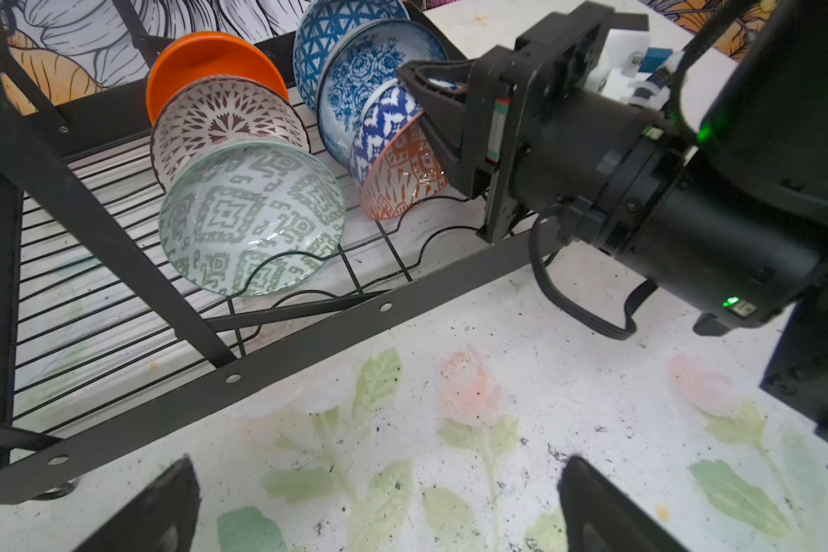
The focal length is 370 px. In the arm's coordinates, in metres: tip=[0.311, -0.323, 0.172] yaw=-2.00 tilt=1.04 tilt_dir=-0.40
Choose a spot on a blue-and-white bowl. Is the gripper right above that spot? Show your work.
Blue-and-white bowl: pixel (384, 44)
Spot straight below the gripper: (388, 510)
Gap right in the picture ~ 0.004 m
Gap up in the picture ~ 0.271 m
Picture right, in the arm's axes = (cos(yaw), sin(yaw)) = (cos(-2.00), sin(-2.00)) = (-0.416, -0.909)
Picture up, in the arm's axes = (-sin(yaw), cos(yaw)) = (0.909, -0.416)
Move = gap right * picture right + gap up * picture up = 0.004 * (-0.416, -0.909) + 0.271 * (0.909, -0.416) = (0.245, -0.116) m
New position = tip + move = (0.311, -0.323) + (0.245, -0.116) = (0.556, -0.439) m
Length of the move = sqrt(0.245**2 + (-0.116)**2) = 0.271 m
Lined up (within 0.02 m)? 0.271 >= 0.02, so no
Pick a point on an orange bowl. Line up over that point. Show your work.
Orange bowl: pixel (202, 55)
Spot straight below the gripper: (388, 510)
Gap right in the picture ~ -0.136 m
Gap up in the picture ~ 0.278 m
Picture right, in the arm's axes = (cos(yaw), sin(yaw)) = (cos(-2.00), sin(-2.00)) = (-0.416, -0.909)
Picture up, in the arm's axes = (-sin(yaw), cos(yaw)) = (0.909, -0.416)
Move = gap right * picture right + gap up * picture up = -0.136 * (-0.416, -0.909) + 0.278 * (0.909, -0.416) = (0.309, 0.008) m
New position = tip + move = (0.311, -0.323) + (0.309, 0.008) = (0.620, -0.315) m
Length of the move = sqrt(0.309**2 + 0.008**2) = 0.309 m
Already lined up (within 0.02 m)? 0.309 >= 0.02, so no
